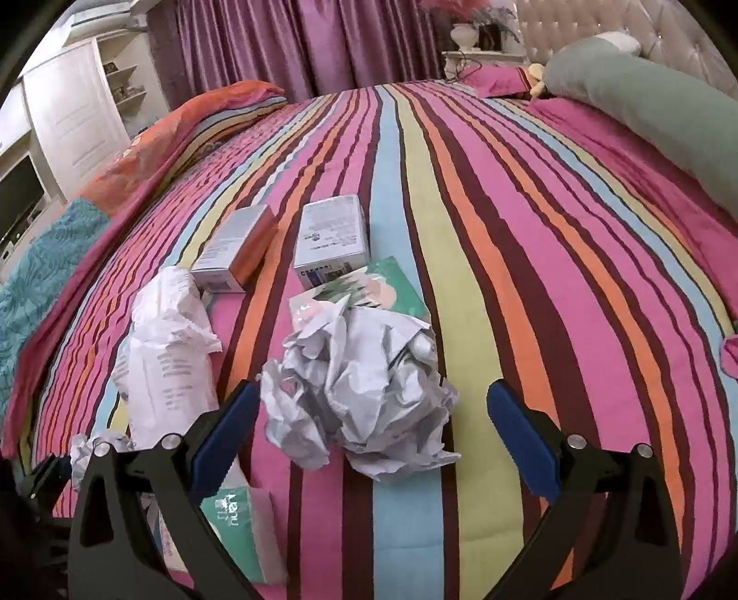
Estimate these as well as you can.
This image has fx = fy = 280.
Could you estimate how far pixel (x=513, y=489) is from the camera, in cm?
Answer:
It's about 9.7 cm away.
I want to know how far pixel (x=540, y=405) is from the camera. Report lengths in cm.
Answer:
About 11.9 cm from the camera.
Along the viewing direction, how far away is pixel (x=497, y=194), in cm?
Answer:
It's 24.2 cm away.
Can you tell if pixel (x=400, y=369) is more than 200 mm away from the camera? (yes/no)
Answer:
no
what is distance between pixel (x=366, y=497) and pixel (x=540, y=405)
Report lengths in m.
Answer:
It's about 0.097 m.
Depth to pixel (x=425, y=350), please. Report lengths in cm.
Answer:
Somewhere near 10.2 cm.
